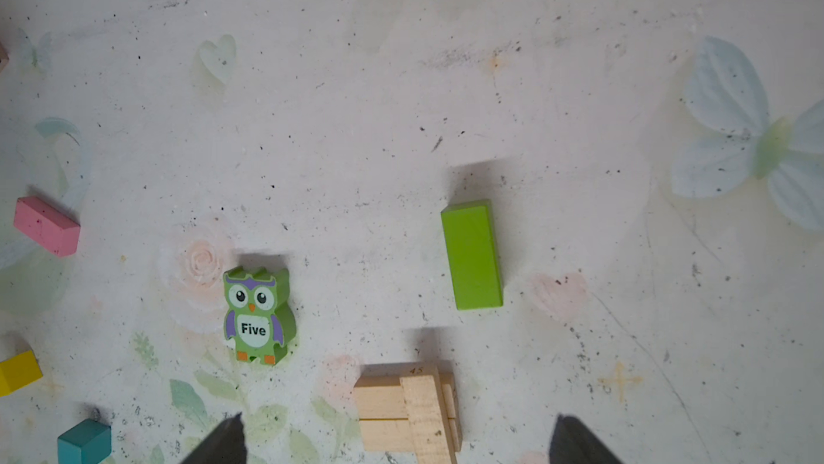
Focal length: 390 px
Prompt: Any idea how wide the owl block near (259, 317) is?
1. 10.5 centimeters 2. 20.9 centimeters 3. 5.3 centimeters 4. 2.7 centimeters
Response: 3

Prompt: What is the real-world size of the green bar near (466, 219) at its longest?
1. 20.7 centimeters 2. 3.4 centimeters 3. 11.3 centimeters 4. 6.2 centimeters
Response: 4

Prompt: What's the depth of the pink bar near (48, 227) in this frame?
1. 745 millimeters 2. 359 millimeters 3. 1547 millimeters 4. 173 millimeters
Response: 2

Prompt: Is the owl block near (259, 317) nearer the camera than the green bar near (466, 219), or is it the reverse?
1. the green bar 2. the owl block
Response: 1

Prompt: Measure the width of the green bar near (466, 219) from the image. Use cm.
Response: 3.0 centimeters

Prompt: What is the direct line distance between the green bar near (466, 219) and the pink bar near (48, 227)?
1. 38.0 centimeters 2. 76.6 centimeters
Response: 1

